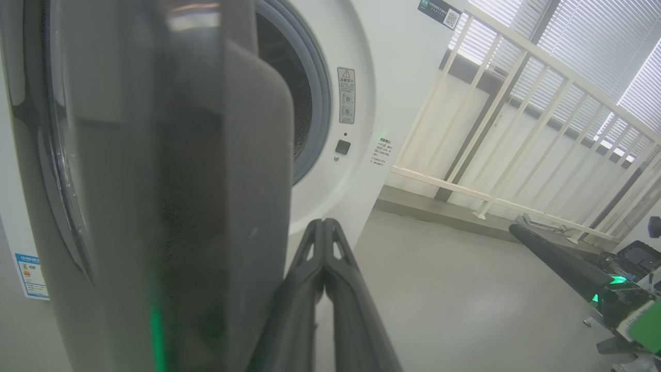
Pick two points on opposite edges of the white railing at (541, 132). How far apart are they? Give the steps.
Physical size ≈ 85.3 cm
Edges: (504, 206), (574, 71)
Size in pixels = √((574 − 504)² + (206 − 71)²) = 152 px
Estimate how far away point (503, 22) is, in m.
1.252
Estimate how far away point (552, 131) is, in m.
1.493
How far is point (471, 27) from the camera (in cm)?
121.7
